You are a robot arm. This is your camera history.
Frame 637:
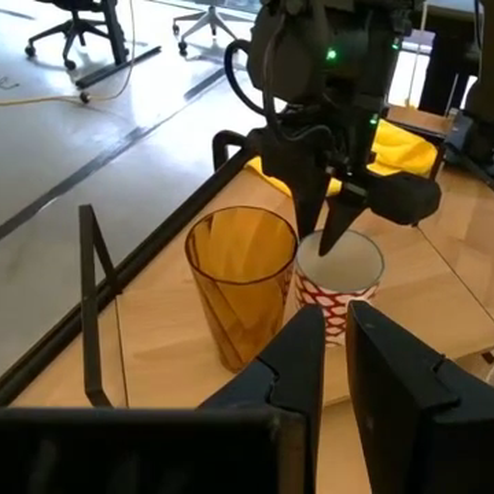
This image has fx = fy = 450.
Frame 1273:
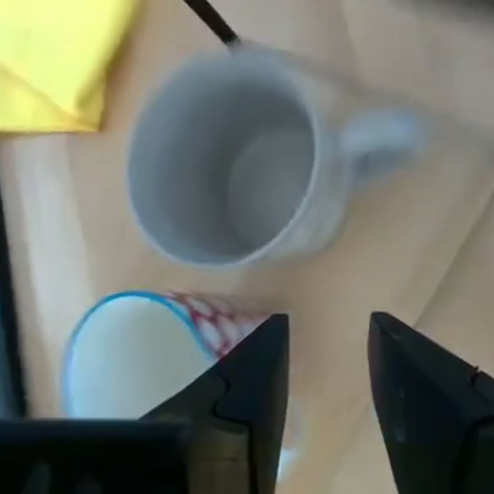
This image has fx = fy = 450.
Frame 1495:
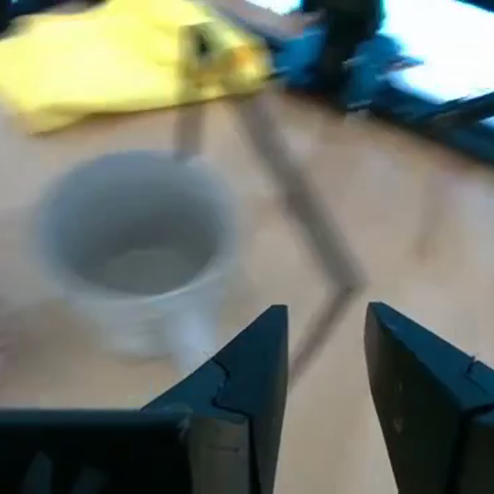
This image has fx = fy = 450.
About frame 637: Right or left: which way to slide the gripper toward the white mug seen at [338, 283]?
It's right for the white mug seen at [338, 283].
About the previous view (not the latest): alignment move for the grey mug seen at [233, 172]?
4.4 cm to the left and 0.5 cm up.
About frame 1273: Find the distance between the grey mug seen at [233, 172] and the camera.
It's roughly 28.9 cm from the lens.
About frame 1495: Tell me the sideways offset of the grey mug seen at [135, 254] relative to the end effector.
Probably 11.6 cm to the left.
